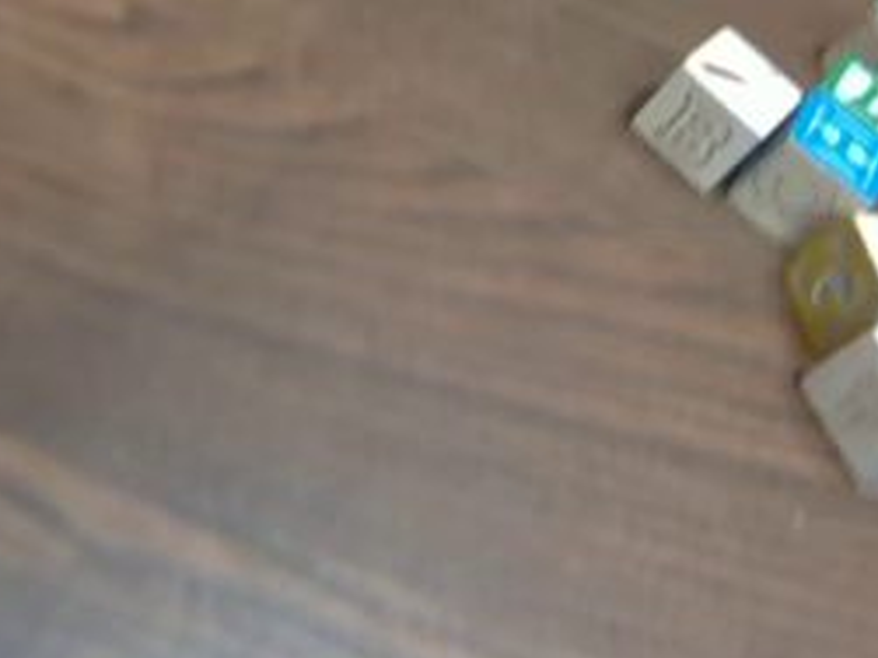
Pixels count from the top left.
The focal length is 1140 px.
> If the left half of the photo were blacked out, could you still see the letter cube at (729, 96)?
Yes
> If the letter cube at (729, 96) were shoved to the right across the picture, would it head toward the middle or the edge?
The edge
